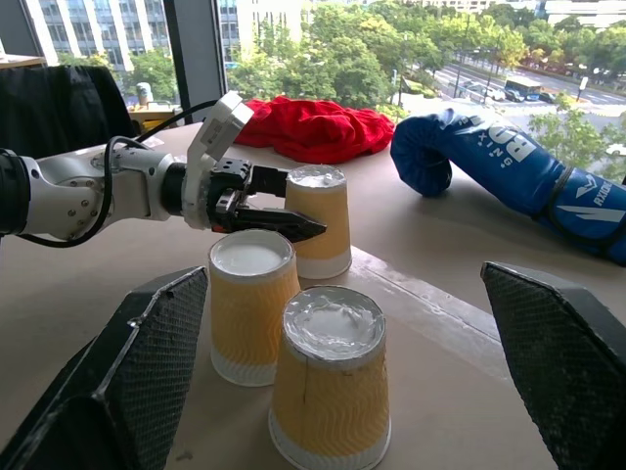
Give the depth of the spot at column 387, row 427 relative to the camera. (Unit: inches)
8.5 in.

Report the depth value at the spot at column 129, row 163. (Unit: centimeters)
31.2 cm.

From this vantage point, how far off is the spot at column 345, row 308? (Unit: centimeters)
20.5 cm.

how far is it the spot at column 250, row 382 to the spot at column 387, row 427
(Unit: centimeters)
9.1 cm.

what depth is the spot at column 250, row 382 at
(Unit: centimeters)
25.4 cm.

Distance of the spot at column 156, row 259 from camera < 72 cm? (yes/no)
Yes.

